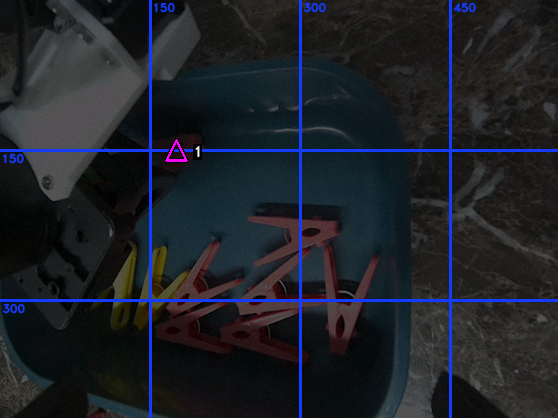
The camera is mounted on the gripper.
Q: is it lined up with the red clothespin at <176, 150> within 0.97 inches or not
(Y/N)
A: N
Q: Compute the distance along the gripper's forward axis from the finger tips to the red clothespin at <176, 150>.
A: 6.2 inches
